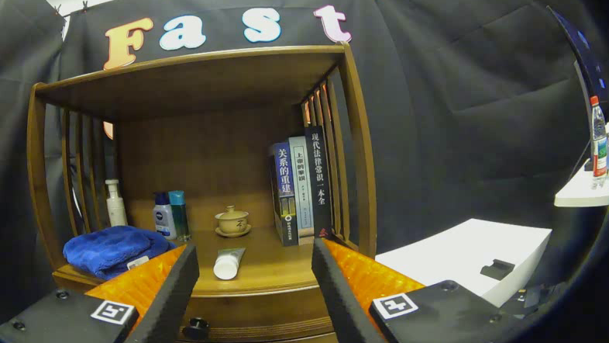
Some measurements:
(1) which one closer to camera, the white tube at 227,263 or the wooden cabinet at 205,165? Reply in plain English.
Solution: Looking at the white tube at 227,263 and the wooden cabinet at 205,165, the camera sits closer to the white tube.
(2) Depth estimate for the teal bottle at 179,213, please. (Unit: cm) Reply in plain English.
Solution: The z-distance from the camera to the teal bottle at 179,213 is 55.7 cm.
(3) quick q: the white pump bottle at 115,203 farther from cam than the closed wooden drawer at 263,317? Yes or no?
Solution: Yes
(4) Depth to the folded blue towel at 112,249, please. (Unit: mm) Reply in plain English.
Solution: The depth of the folded blue towel at 112,249 is 320 mm.
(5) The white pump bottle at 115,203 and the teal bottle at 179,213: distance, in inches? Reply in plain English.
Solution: The vector from the white pump bottle at 115,203 to the teal bottle at 179,213 has a length of 6.8 in.
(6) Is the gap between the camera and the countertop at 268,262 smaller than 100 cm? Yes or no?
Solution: Yes
